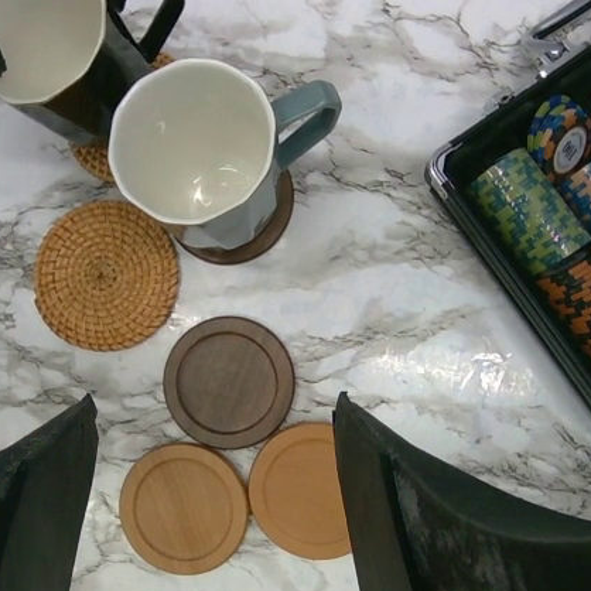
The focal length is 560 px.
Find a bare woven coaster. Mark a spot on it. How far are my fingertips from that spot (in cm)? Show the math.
Where the fingertips would meet: at (214, 416), depth: about 14.9 cm
Bare woven coaster: at (106, 262), depth: about 39.2 cm
Ahead = object depth - fingertip depth = 39.2 - 14.9 = 24.3 cm
Right of the fingertips: about -8.6 cm
Down from the fingertips: about -7.6 cm
Straight-line distance = sqrt(ahead^2 + right^2 + down^2) = sqrt(24.3^2 + (-8.6)^2 + (-7.6)^2) = 26.9 cm
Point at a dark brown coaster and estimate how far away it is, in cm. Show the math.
Pixel: (228, 371)
Edges: (229, 317), (229, 448)
Span in pixels = 448 - 317 = 131 px
Actual span: about 8.9 cm
Depth = focal length * actual span / span in pixels = 560 * 8.9 / 131 = 38.0 cm
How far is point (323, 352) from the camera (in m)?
0.374
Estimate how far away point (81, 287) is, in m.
0.395
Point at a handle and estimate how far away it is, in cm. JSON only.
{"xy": [316, 99], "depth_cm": 27.4}
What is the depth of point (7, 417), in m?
0.405
